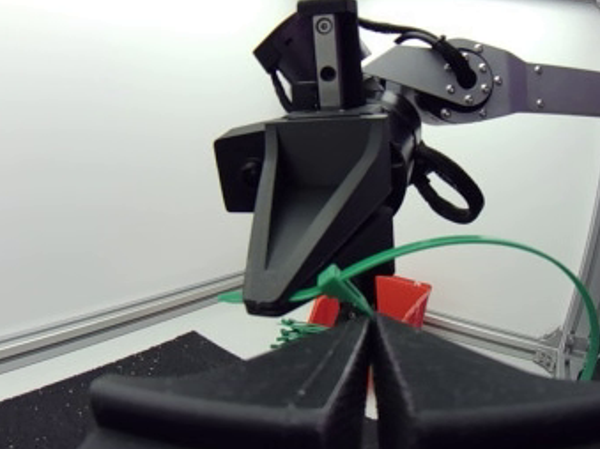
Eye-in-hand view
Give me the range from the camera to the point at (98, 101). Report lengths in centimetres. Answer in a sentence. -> The photo places the point at (98, 101) at a depth of 56.6 cm.
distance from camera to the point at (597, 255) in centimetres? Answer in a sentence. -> Measured from the camera, the point at (597, 255) is 58.8 cm away.
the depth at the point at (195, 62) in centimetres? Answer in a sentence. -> The point at (195, 62) is at a depth of 70.6 cm.
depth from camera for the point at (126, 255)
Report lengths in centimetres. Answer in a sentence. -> The depth of the point at (126, 255) is 68.5 cm.
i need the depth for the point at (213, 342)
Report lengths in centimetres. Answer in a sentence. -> Looking through the camera, the point at (213, 342) is about 64.8 cm away.
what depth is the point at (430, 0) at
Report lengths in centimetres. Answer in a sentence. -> From the viewpoint of this photo, the point at (430, 0) is 74.7 cm away.
